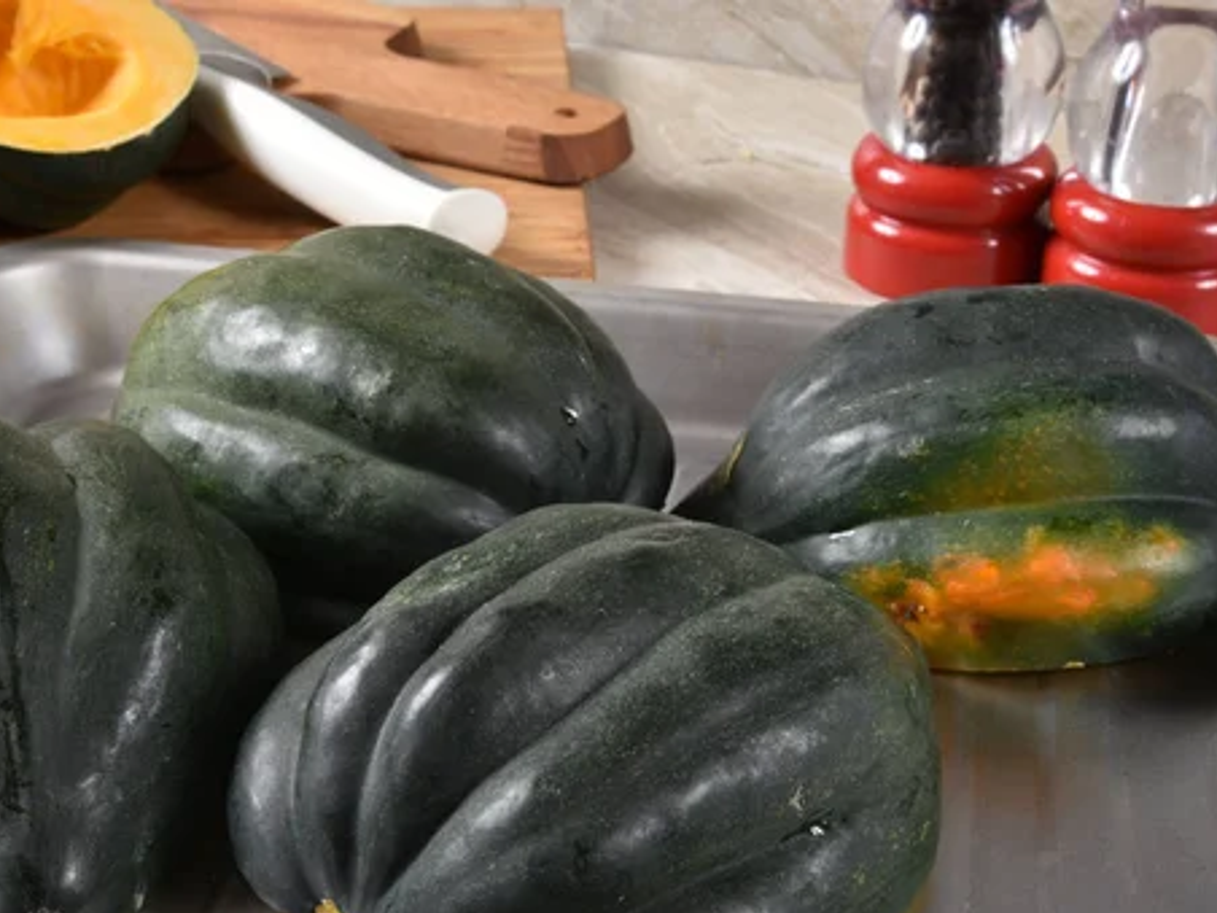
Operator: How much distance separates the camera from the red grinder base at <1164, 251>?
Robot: ~83.2 cm
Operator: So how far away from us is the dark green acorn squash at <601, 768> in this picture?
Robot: ~57.9 cm
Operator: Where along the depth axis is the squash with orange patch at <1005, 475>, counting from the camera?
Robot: ~67.7 cm
